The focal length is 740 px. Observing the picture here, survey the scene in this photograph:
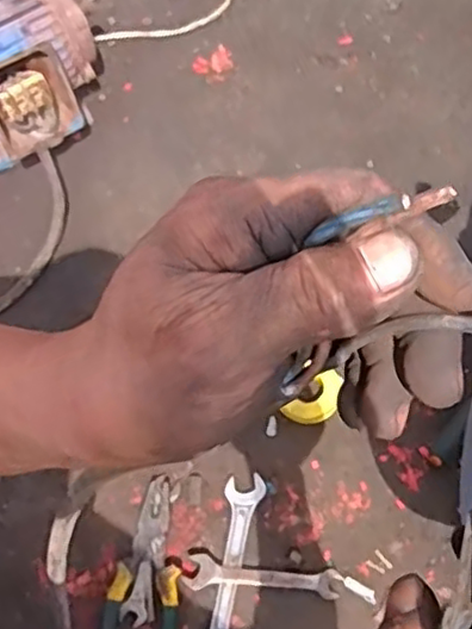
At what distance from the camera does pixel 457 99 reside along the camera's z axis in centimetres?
101.8

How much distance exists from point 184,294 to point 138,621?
23.05 inches

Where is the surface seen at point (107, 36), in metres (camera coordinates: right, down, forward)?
(-0.175, -0.389, 1.089)

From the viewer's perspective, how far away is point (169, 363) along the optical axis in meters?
0.194

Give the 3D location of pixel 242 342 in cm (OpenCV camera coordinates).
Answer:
(0.2, 0.7, 18.9)

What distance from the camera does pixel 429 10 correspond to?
44.09 inches

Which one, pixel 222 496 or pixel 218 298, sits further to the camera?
pixel 222 496

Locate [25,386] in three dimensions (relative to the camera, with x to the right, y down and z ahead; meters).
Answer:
(-0.063, 0.023, 0.232)

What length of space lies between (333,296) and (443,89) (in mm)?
939

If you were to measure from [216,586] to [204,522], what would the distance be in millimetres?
68

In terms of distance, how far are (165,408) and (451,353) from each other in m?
0.081

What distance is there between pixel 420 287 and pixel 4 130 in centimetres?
82.1

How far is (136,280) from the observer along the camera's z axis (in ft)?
0.655

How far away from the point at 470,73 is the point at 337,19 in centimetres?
21.7

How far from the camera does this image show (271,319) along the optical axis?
0.189 meters

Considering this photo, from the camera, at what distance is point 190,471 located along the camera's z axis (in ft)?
2.477

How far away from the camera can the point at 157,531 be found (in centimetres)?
72.5

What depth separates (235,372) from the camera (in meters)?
0.191

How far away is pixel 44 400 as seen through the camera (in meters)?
0.228
